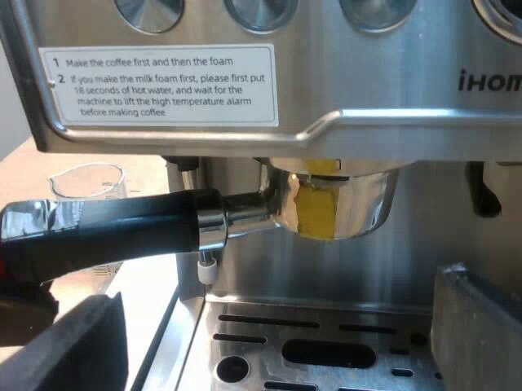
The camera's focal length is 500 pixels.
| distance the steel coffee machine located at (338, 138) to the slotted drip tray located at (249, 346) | 0.189m |
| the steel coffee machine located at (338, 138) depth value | 0.153m |
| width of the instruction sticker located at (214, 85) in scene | 0.025m |
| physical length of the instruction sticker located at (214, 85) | 0.070m |
